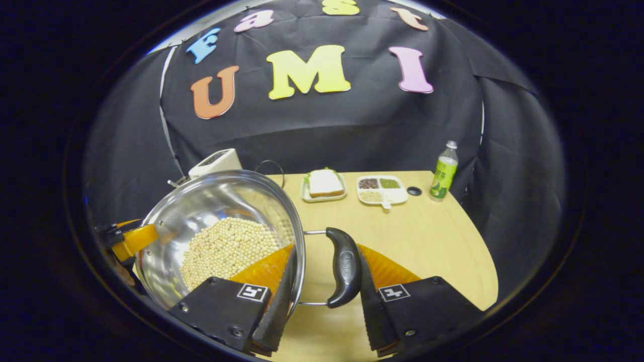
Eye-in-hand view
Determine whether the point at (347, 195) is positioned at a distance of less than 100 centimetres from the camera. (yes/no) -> yes
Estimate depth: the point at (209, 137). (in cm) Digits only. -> 65.2
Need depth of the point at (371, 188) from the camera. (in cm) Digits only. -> 51.6
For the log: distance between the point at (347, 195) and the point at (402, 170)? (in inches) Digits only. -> 16.7
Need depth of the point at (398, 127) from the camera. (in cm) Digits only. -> 63.8
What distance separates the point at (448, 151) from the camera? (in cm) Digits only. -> 34.7
